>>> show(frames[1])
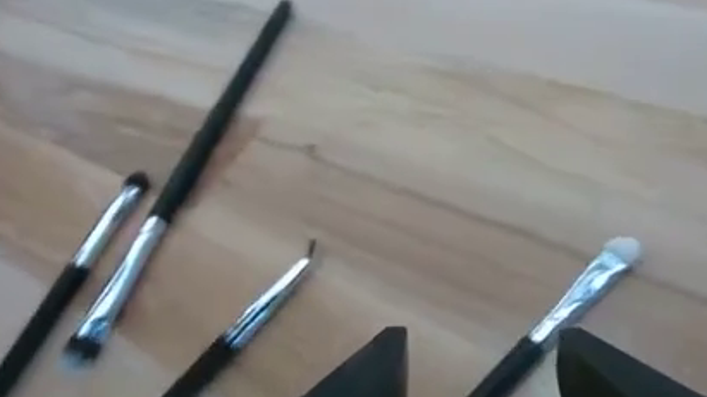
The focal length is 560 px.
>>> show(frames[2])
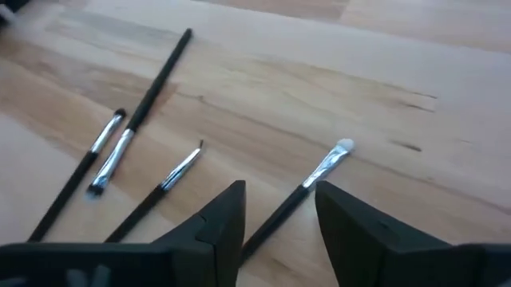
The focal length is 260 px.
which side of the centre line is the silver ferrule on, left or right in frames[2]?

Left

